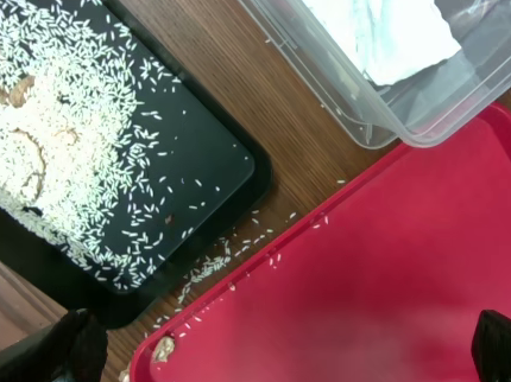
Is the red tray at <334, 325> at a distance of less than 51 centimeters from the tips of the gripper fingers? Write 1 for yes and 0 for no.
1
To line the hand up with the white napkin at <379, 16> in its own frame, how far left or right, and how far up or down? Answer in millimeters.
Right: 69 millimeters / up: 65 millimeters.
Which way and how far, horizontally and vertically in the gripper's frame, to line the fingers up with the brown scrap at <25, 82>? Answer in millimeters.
Left: 192 millimeters / up: 23 millimeters.
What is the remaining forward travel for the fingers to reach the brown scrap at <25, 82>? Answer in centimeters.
22 centimeters.
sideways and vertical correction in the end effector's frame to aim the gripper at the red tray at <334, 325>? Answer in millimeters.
Right: 43 millimeters / down: 202 millimeters.
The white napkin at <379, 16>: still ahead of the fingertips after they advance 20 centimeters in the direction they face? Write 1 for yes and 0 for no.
1
